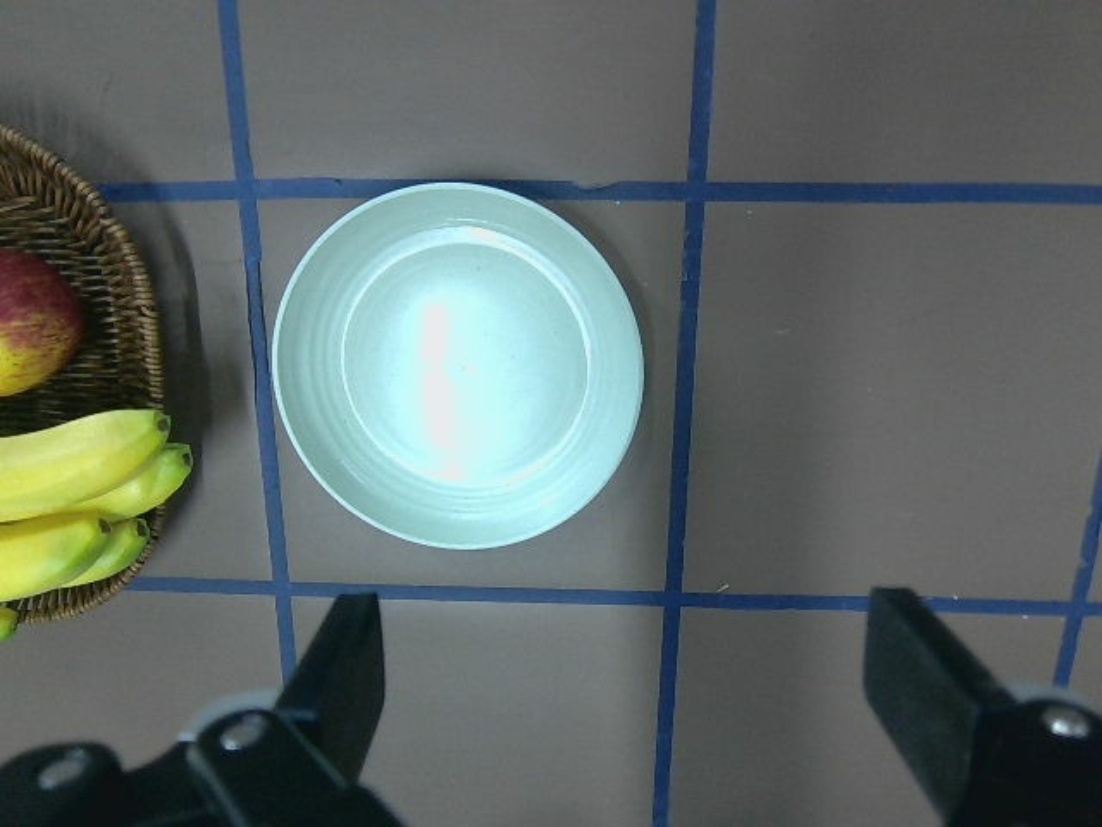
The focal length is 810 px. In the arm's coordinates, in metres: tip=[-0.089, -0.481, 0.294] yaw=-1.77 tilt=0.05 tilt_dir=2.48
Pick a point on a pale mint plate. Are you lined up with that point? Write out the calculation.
Pale mint plate: at (457, 354)
Going straight down, the gripper lands at: (610, 351)
Error right in the image ≈ -0.083 m
Error up in the image ≈ -0.003 m
Image right, in the arm's axes = (cos(yaw), sin(yaw)) = (cos(-1.77), sin(-1.77)) = (-0.198, -0.980)
Image up, in the arm's axes = (-sin(yaw), cos(yaw)) = (0.980, -0.198)
Move = error right × image right + error up × image up = -0.083 × (-0.198, -0.980) + (-0.003) × (0.980, -0.198) = (0.013, 0.082) m
Target = tip + move = (-0.089, -0.481) + (0.013, 0.082) = (-0.076, -0.399) m
Distance to move = √(0.013² + 0.082²) = 0.083 m
Lined up (within 0.02 m)? 0.083 ≥ 0.02, so no
